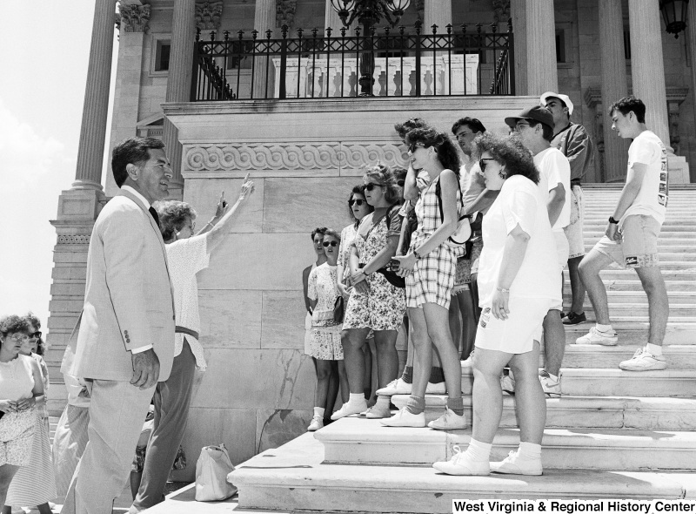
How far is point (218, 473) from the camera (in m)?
4.945
